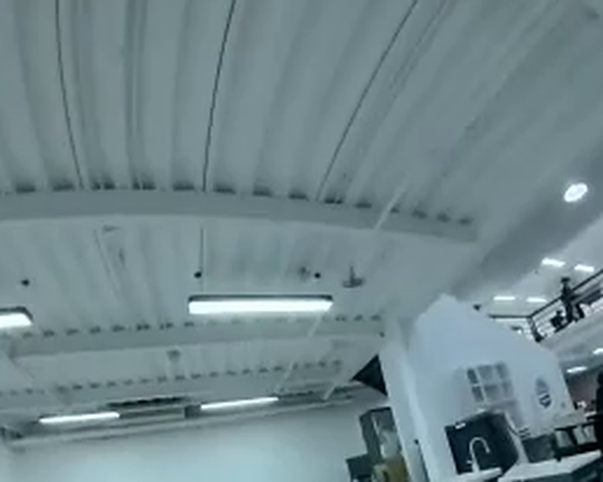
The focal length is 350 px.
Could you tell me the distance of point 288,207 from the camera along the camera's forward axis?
8.087 ft

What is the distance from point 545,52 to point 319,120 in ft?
4.29

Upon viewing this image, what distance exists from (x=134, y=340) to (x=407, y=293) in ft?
9.58

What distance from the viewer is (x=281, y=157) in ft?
7.38

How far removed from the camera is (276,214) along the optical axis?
2.41 meters

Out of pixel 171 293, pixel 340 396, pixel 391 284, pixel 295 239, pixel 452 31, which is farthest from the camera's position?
pixel 340 396

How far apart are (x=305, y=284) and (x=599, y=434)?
10.147 ft

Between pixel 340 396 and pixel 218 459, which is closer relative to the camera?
pixel 218 459

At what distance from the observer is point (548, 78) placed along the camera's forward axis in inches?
70.00

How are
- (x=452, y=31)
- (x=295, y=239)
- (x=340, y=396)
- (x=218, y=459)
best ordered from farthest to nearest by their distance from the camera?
1. (x=340, y=396)
2. (x=218, y=459)
3. (x=295, y=239)
4. (x=452, y=31)

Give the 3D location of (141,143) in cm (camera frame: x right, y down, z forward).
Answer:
(-87.1, -54.0, 203.8)

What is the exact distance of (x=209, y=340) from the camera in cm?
378.1

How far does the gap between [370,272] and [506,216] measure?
55.29 inches

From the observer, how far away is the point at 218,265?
3043mm

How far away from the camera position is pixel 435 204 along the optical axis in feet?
8.87

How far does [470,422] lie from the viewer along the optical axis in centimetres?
289.2

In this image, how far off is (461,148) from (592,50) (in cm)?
101.6

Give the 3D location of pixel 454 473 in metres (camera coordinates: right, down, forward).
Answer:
(1.476, 2.381, 2.849)

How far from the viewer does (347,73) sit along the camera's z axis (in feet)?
6.02

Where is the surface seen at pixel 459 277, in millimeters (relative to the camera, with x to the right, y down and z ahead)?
(1496, 300, 3179)

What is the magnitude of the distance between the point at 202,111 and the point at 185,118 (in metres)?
0.10

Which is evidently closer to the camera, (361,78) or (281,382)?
(361,78)

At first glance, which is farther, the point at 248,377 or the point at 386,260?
the point at 248,377
